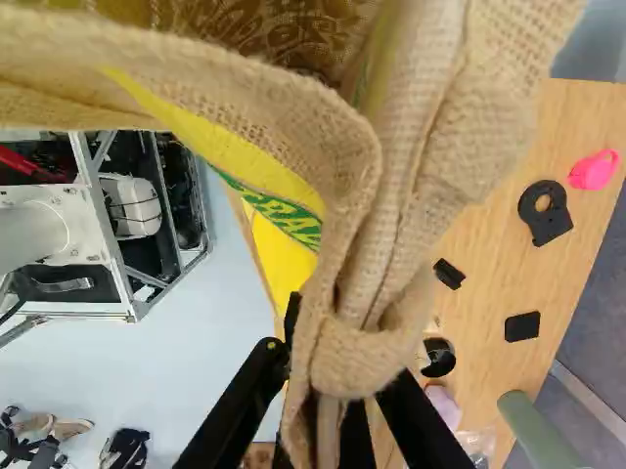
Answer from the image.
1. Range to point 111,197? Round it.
Approximately 0.60 m.
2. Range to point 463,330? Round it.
Approximately 0.46 m.
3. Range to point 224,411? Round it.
Approximately 0.09 m.
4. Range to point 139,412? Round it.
Approximately 1.47 m.
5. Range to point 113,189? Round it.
Approximately 0.60 m.
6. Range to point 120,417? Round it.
Approximately 1.48 m.
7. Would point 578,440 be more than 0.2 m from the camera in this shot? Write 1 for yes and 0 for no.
1
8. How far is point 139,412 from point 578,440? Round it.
Approximately 2.10 m.
